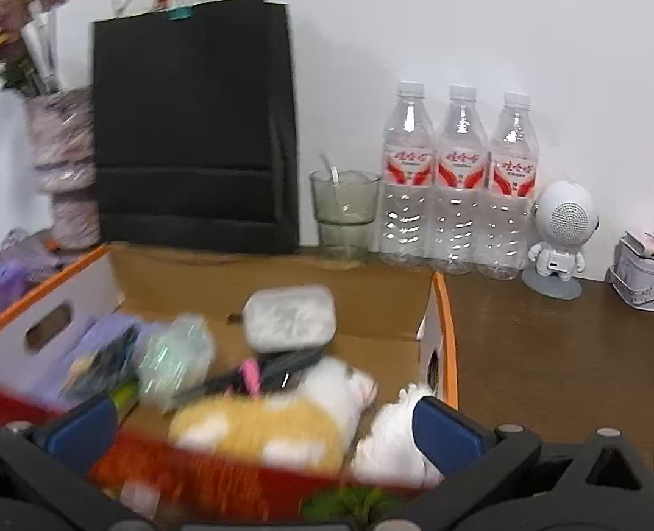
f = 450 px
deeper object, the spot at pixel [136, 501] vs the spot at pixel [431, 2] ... spot at pixel [431, 2]
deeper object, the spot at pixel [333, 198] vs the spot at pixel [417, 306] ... spot at pixel [333, 198]
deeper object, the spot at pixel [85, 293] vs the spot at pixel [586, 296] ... spot at pixel [586, 296]
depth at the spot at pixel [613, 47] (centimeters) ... 43.0
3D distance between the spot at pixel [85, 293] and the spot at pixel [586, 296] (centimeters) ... 56.5
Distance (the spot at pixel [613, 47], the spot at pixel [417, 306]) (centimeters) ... 41.7
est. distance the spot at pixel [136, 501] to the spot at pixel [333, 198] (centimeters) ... 40.0
